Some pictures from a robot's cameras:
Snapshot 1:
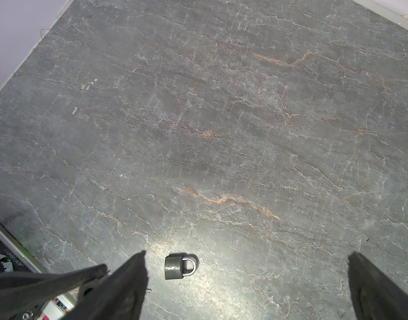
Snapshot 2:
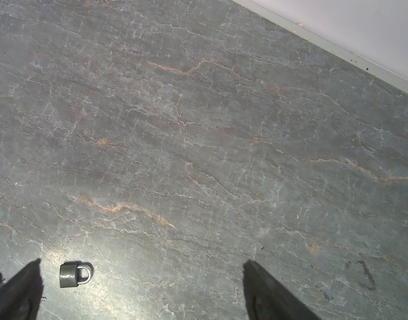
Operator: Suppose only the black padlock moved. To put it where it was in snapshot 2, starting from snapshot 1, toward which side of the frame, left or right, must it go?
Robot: Left.
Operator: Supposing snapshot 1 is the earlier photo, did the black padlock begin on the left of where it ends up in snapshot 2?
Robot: No.
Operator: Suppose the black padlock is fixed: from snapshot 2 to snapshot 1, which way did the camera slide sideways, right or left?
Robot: Left.
